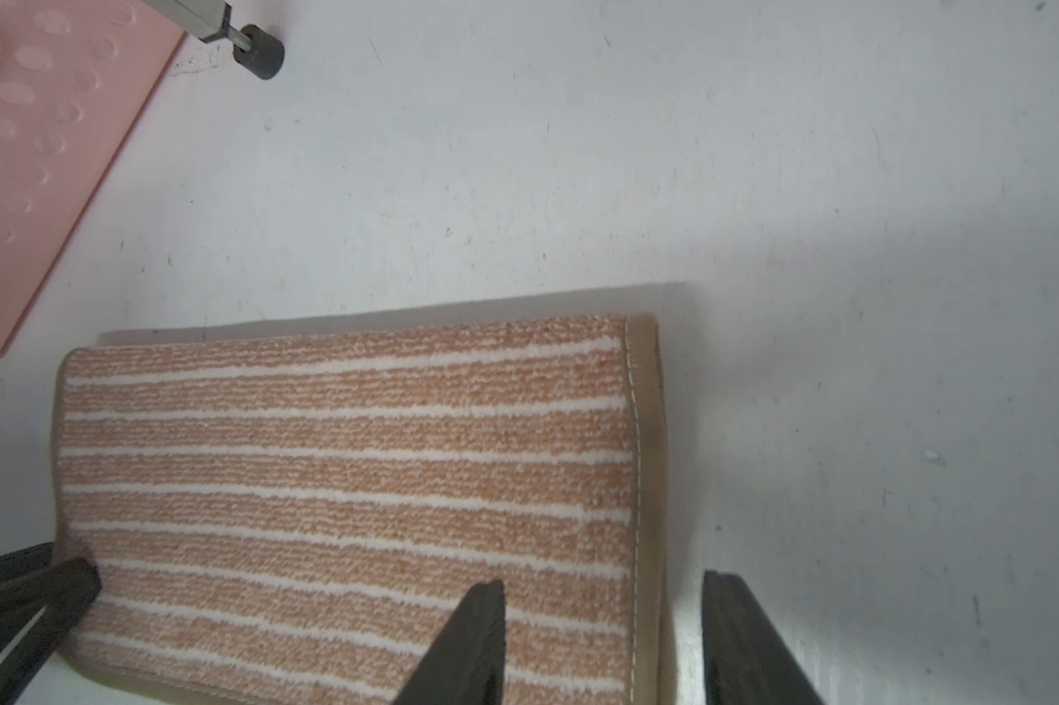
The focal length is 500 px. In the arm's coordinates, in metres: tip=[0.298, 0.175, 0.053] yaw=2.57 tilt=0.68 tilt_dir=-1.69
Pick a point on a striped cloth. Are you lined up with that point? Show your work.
Striped cloth: pixel (300, 486)
Going straight down, the gripper lands at: (599, 534)
Gap right in the image ≈ -0.102 m
Gap up in the image ≈ 0.003 m
Image right, in the arm's axes = (cos(yaw), sin(yaw)) = (cos(2.57), sin(2.57)) = (-0.841, 0.541)
Image up, in the arm's axes = (-sin(yaw), cos(yaw)) = (-0.541, -0.841)
Move = gap right × image right + gap up × image up = -0.102 × (-0.841, 0.541) + 0.003 × (-0.541, -0.841) = (0.084, -0.058) m
Target = tip + move = (0.298, 0.175) + (0.084, -0.058) = (0.382, 0.117) m
Distance to move = √(0.084² + (-0.058)²) = 0.102 m
Lined up (within 0.02 m)? 0.102 ≥ 0.02, so no
